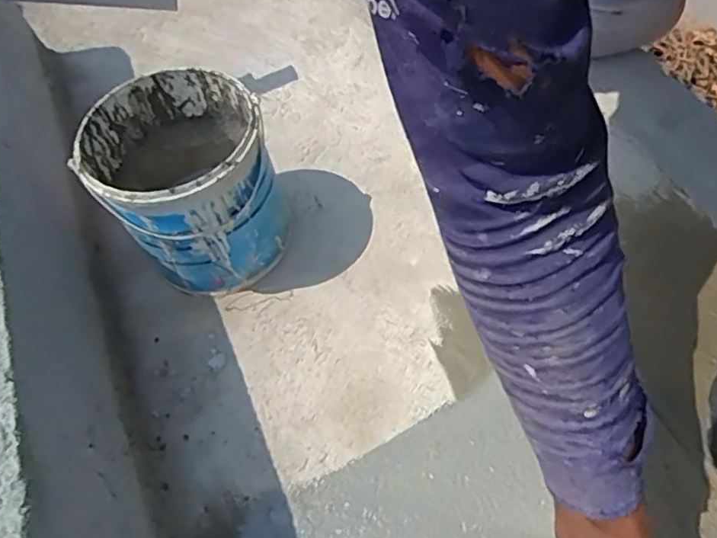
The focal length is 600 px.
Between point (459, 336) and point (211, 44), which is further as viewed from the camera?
point (211, 44)

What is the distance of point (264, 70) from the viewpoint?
90.7 centimetres

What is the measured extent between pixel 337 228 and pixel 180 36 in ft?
1.472

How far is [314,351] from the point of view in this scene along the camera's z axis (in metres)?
0.662

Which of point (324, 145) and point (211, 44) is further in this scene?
point (211, 44)

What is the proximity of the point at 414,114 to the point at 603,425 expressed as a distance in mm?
203

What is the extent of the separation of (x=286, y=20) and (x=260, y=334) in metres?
0.548

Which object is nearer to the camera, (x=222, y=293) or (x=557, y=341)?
(x=557, y=341)

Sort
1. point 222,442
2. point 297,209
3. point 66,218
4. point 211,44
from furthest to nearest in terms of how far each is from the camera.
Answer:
point 211,44
point 297,209
point 66,218
point 222,442

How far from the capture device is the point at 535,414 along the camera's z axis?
34.8cm

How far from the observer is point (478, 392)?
2.013ft

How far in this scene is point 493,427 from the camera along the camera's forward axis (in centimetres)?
59.3

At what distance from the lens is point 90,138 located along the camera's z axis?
621mm

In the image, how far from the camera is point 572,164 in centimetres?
28.6

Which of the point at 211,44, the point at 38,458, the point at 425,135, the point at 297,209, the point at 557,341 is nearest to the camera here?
the point at 425,135

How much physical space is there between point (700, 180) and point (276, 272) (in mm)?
460

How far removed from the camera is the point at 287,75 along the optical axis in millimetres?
897

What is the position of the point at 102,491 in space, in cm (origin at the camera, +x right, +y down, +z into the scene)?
(-19.8, 17.3, 48.7)

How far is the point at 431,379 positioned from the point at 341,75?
492 mm

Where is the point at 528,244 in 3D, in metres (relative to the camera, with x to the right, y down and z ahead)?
(0.087, -0.013, 0.297)

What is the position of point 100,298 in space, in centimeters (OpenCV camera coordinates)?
(-28.7, 3.2, 69.4)

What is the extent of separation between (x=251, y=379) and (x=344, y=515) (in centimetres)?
17.2

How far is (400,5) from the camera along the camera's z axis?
23.2 centimetres
